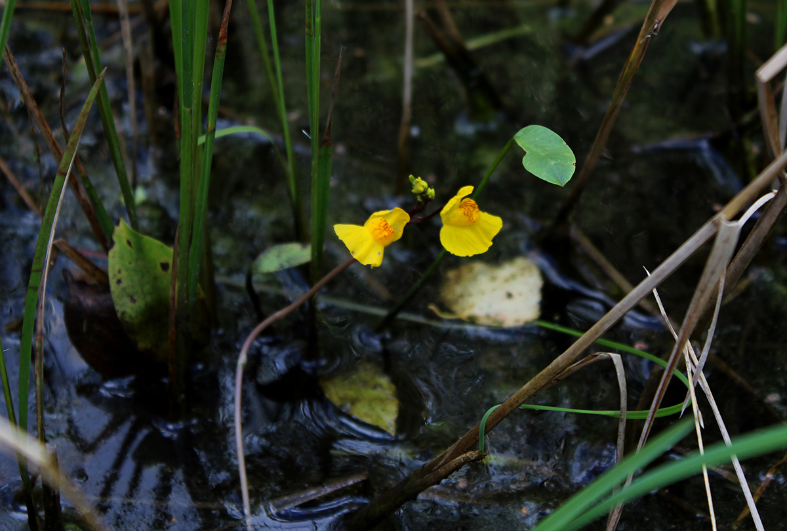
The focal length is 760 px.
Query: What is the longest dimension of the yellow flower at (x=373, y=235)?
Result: ~0.6 inches
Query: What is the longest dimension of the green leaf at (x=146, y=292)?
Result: ~1.5 inches
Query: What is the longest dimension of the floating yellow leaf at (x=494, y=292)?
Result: ~1.2 inches
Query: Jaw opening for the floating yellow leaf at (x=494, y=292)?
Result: ~0.8 inches
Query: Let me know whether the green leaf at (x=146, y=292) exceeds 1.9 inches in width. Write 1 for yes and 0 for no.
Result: 0
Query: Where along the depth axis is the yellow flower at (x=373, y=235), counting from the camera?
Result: ~6.9 inches
